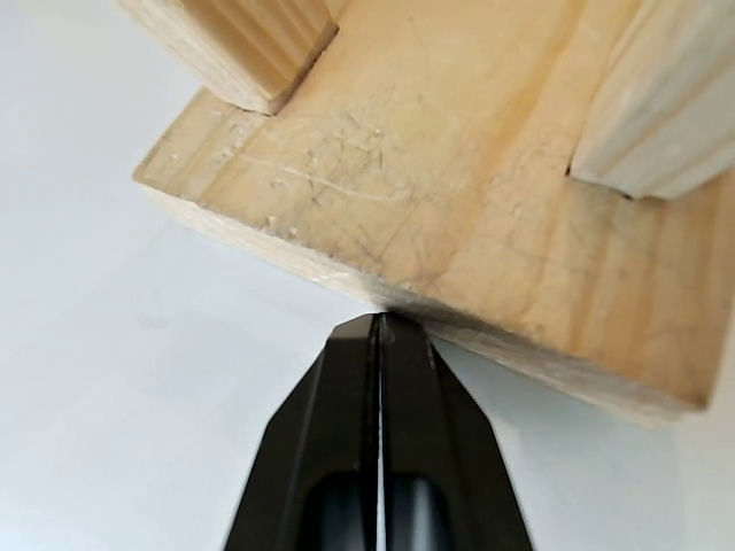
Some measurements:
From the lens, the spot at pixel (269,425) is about 2.4 inches away.
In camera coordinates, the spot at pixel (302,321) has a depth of 4.3 inches.
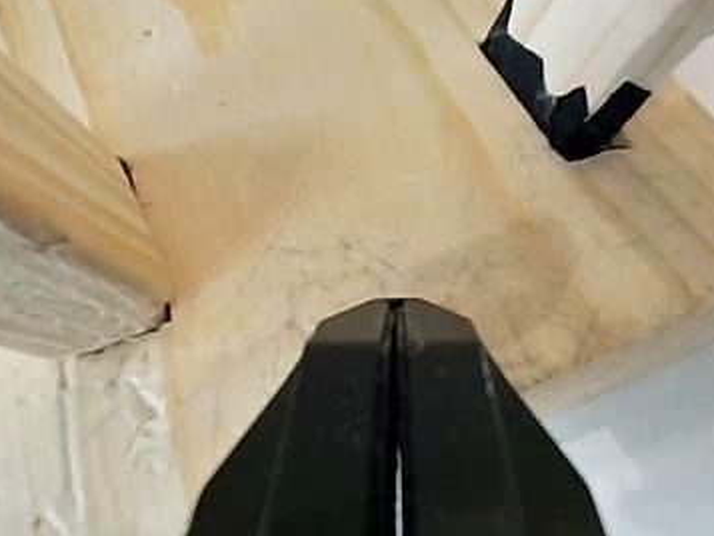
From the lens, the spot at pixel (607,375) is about 4.0 inches away.
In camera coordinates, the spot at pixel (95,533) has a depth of 3.5 inches.
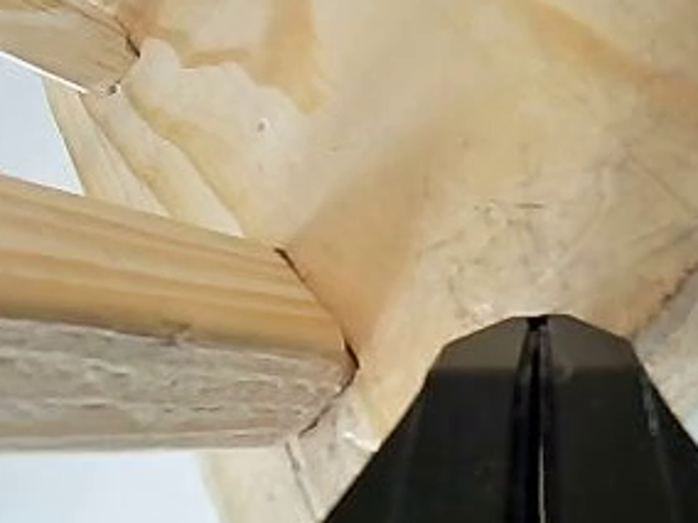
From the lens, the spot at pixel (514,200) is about 4.7 inches away.
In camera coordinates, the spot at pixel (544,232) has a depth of 4.5 inches.
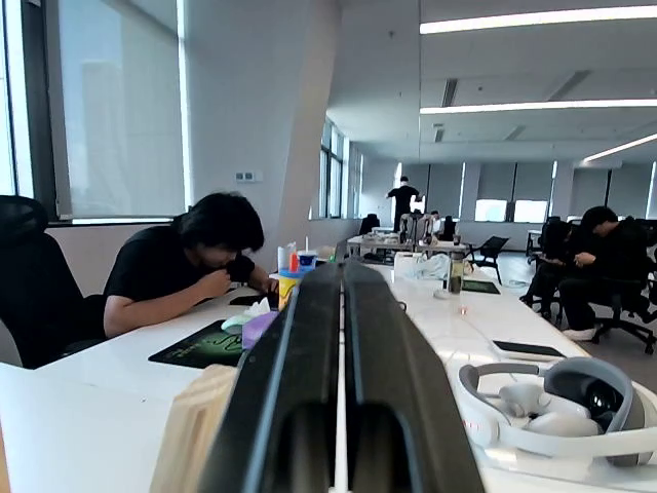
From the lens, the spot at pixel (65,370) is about 24.3 inches away.
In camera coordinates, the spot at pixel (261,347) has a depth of 2.6 inches.
